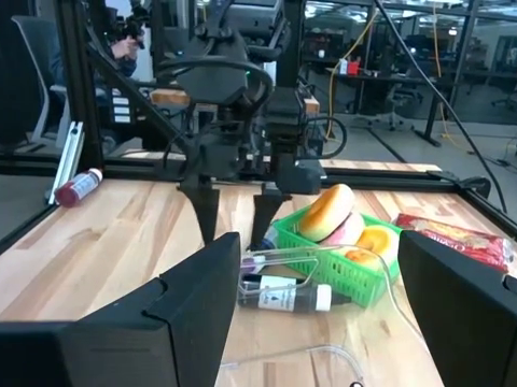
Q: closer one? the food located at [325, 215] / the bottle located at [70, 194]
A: food
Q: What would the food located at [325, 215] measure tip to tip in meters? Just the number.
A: 0.082
